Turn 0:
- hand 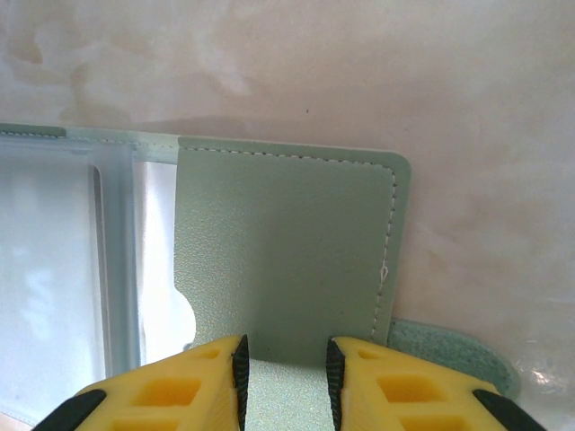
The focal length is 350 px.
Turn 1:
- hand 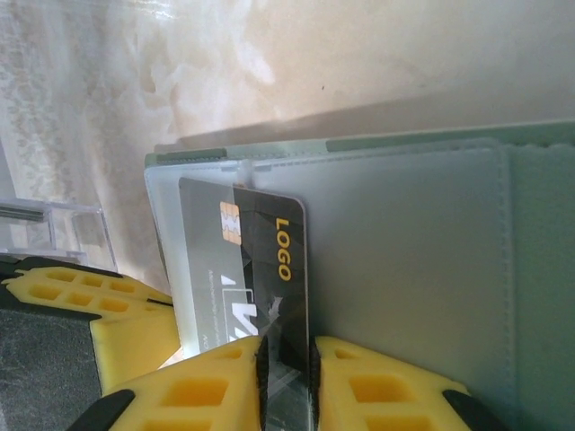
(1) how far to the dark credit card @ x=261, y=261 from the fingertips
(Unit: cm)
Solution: Measured from the fingertips, the dark credit card @ x=261, y=261 is 2.6 centimeters away.
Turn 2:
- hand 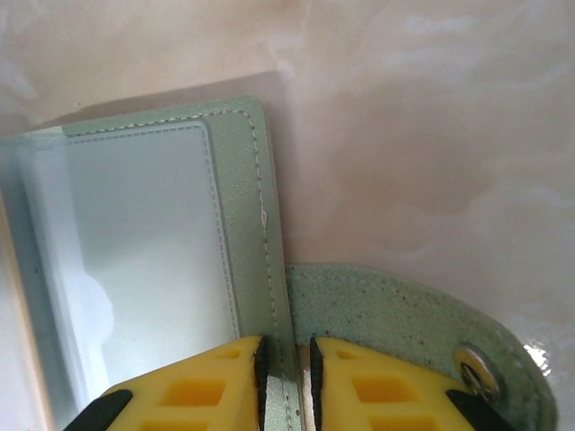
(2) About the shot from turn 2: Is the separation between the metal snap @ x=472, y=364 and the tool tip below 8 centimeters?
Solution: yes
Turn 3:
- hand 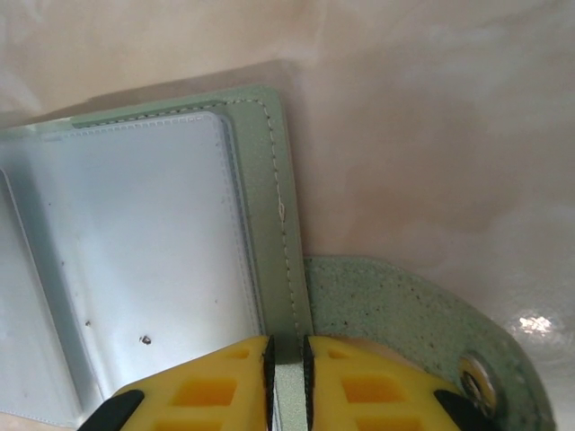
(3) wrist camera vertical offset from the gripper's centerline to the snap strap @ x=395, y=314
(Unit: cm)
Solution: From the hand camera's perspective, the snap strap @ x=395, y=314 is offset from the gripper centerline by 1.6 centimeters up.
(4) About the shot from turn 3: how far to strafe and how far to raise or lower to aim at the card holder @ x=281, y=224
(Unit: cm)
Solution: To line the gripper up with the card holder @ x=281, y=224, it should move 0.2 centimeters to the left and 3.5 centimeters up.
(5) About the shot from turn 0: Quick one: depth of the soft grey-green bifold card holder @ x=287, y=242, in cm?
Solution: Looking through the camera, the soft grey-green bifold card holder @ x=287, y=242 is about 8.9 centimeters away.
